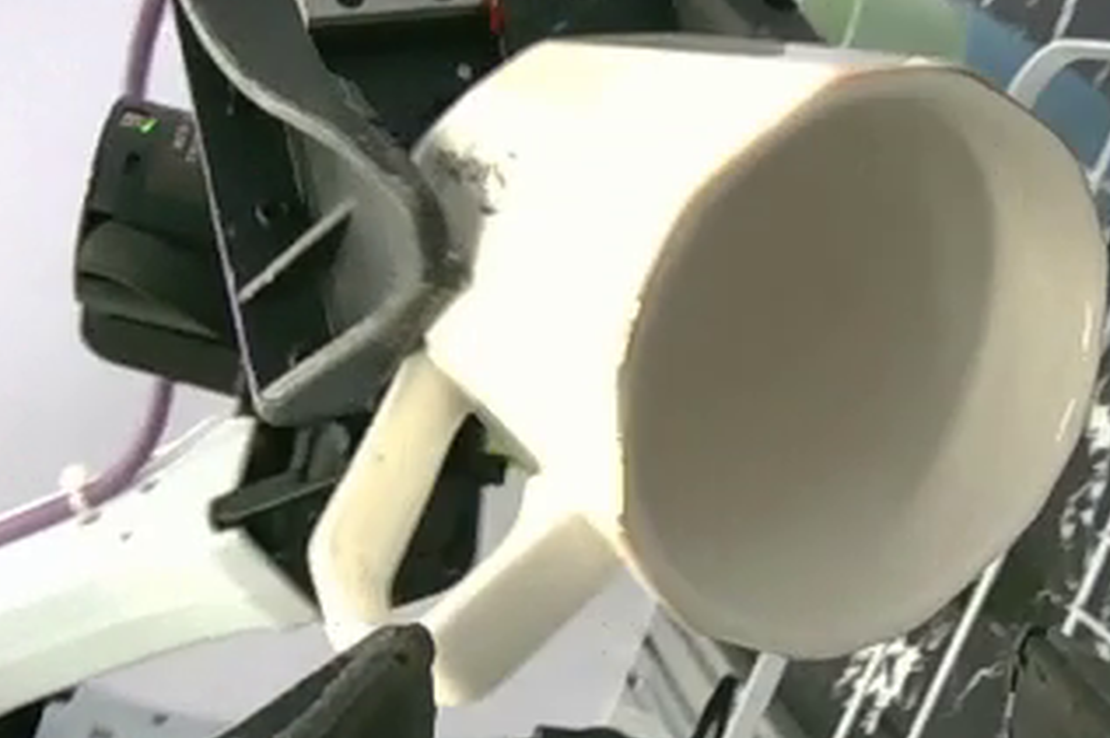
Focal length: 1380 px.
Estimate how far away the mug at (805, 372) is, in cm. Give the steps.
Real span: about 11.2 cm
Endpoints: (397, 372), (1094, 372)
Span in the image = 1094 - 397 = 697 px
Distance = focal length * real span / span in the image = 1380 * 11.2 / 697 = 22.2 cm
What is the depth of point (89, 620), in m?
0.427
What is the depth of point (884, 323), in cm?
21.2
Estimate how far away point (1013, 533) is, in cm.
20.4
